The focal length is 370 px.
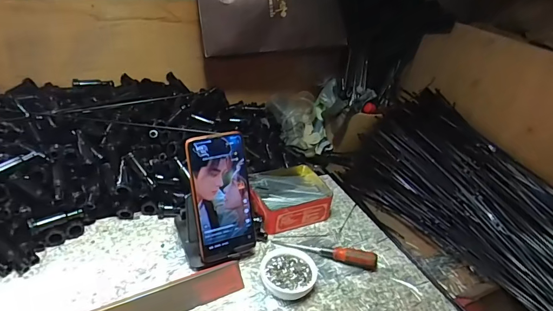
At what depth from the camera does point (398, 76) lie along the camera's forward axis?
0.94m

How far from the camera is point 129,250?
1.730 ft

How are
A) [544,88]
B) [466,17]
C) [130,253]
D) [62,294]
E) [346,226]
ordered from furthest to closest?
[466,17] > [544,88] > [346,226] > [130,253] > [62,294]

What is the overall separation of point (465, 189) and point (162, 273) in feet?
1.65

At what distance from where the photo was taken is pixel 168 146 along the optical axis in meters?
0.62

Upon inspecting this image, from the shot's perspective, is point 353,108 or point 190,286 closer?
point 190,286

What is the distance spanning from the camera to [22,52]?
633 mm

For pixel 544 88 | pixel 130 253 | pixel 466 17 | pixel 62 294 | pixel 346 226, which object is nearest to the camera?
pixel 62 294

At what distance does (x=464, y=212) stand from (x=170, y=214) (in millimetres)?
475

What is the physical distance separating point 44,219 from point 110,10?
37.8 centimetres

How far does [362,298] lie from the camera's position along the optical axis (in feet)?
1.64

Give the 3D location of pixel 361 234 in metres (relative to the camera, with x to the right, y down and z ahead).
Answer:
(0.140, 0.130, 0.611)

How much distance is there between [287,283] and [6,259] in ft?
1.18

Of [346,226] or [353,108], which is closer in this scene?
[346,226]

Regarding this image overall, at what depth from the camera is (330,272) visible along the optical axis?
1.745ft

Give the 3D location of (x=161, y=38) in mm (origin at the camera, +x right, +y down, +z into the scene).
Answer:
(-224, -227, 721)

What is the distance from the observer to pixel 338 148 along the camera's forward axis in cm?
85.6

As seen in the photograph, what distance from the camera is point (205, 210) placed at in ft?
1.60

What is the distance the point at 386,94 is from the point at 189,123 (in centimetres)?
47.5

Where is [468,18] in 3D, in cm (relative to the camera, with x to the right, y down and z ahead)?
(60.7, -43.4, 117.4)

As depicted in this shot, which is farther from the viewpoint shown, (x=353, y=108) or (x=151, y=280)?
(x=353, y=108)

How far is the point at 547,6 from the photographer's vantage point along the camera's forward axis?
0.88 m

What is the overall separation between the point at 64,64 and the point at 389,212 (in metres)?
0.65
